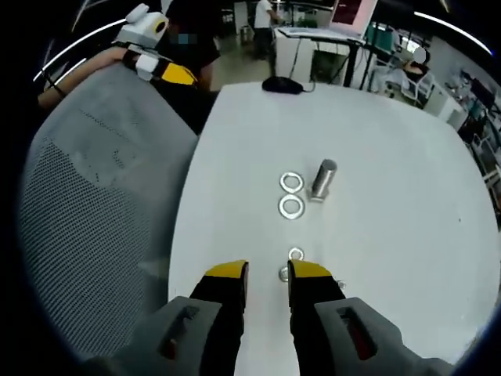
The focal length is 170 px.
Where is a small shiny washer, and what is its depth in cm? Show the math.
Pixel: (290, 189)
Edge pixels: (279, 182), (303, 182)
Apparent size = 303 − 279 = 24 px
True size ≈ 3.5 cm
Distance from the camera = focal length × true size ÷ apparent size = 170 × 3.5 ÷ 24 = 24.8 cm
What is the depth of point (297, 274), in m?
0.086
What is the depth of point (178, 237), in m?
0.203
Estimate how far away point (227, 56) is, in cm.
209.7
